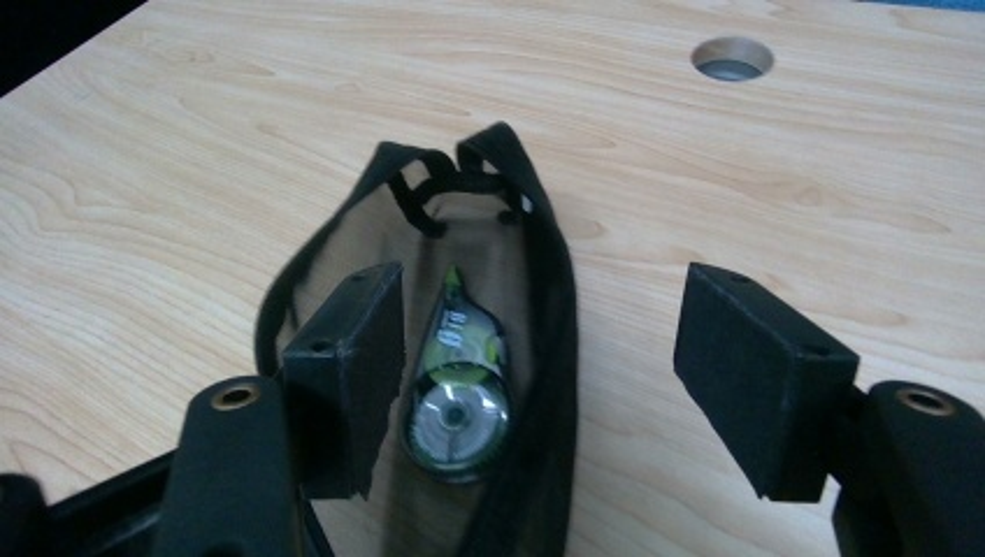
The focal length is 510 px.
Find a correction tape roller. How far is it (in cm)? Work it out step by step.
Location: (458, 384)
Endpoints: (448, 478), (480, 307)
Span in the image = √((480 − 448)² + (478 − 307)²) = 174 px
Real span ≈ 7.5 cm
Distance from the camera = focal length × real span / span in the image = 510 × 7.5 / 174 = 22.0 cm
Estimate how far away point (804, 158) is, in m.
0.270
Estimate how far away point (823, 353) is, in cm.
7.0
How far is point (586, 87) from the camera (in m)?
0.331
